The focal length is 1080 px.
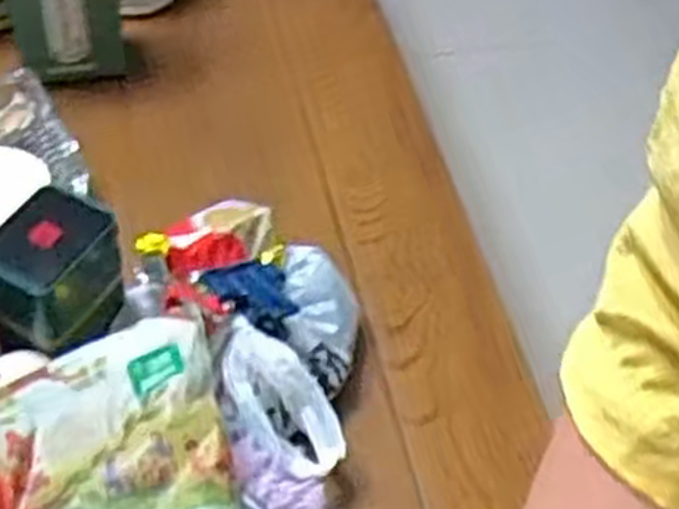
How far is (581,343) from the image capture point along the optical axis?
38.3 centimetres

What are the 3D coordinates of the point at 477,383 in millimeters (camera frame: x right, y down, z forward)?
(101, 96, 830)

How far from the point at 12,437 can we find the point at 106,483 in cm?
6.6

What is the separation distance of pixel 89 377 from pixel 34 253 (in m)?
0.088

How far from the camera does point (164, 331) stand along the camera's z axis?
2.220 feet

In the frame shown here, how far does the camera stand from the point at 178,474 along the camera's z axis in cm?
62.3

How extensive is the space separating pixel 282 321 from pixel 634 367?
1.403ft

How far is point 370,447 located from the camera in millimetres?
779

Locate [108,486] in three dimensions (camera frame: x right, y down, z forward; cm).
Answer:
(-13.4, 13.4, 62.0)

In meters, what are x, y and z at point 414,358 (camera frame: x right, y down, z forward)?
(0.055, 0.079, 0.838)

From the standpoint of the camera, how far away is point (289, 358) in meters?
0.730

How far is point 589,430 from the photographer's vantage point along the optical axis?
1.212 feet

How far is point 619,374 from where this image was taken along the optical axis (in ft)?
1.201

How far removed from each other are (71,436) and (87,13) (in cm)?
44.2

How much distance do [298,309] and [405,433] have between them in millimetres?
119

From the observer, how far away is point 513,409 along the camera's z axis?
81.4 cm

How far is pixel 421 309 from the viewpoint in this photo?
87.1cm
